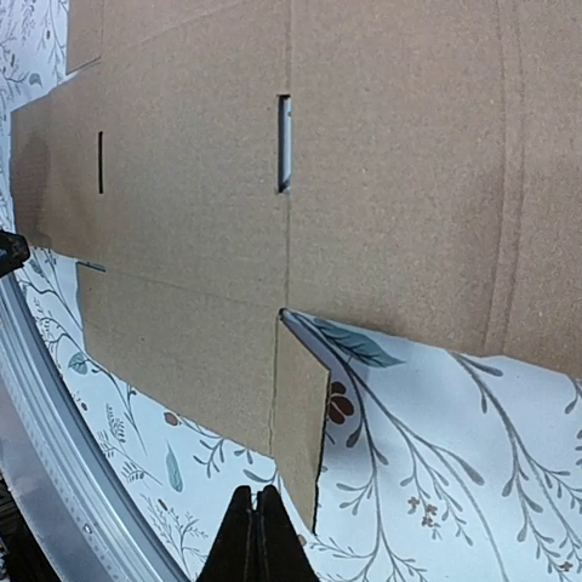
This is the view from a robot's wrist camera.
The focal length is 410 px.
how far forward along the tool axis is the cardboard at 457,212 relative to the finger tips about 2.7 cm
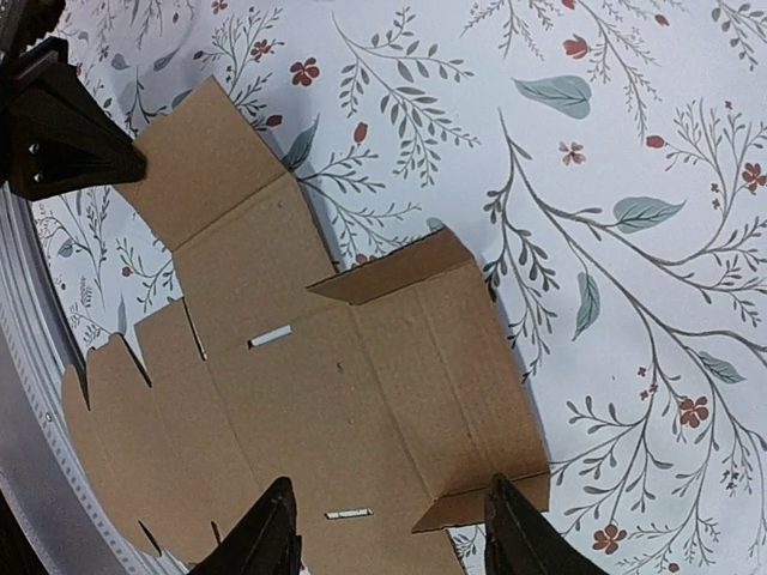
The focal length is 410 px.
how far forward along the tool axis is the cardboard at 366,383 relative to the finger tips about 8.8 cm
